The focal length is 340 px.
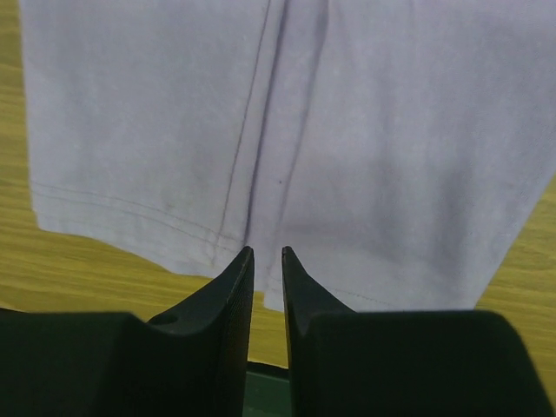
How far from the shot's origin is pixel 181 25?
14.4cm

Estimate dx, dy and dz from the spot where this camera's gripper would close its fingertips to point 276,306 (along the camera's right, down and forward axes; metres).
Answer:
(0.004, 0.037, 0.053)

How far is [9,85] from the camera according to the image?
0.568 feet

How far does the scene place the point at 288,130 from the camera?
0.509 feet

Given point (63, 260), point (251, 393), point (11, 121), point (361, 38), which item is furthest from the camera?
point (251, 393)

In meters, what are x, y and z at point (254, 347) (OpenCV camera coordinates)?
(-0.018, 0.092, 0.227)

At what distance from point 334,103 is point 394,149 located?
3.3 cm

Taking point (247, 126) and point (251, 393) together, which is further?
point (251, 393)

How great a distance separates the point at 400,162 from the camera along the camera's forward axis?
5.98 inches

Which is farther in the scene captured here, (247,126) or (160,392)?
(247,126)

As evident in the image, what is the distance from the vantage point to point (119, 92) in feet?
0.531

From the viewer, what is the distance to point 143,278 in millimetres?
216

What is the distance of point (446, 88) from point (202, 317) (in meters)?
0.127

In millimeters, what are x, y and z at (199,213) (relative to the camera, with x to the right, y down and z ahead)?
(-43, 2, 183)

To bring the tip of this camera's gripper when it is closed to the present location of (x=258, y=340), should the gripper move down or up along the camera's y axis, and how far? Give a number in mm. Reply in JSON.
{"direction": "down", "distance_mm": 66}

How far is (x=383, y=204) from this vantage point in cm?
15.9

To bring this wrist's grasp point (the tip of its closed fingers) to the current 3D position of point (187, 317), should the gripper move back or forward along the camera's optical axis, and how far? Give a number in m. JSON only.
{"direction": "back", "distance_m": 0.073}

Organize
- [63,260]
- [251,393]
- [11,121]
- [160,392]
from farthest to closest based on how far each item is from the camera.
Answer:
[251,393]
[63,260]
[11,121]
[160,392]

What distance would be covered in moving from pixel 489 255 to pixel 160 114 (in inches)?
6.90

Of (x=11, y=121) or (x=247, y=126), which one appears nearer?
(x=247, y=126)

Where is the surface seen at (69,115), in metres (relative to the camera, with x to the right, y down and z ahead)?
(-0.108, -0.048, 0.173)

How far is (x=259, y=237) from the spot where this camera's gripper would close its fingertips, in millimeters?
33

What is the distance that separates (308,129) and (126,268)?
0.147 metres

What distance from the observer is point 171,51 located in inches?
5.88

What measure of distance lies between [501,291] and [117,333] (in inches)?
7.78

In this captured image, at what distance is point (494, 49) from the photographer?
0.128 metres

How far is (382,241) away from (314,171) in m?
0.048
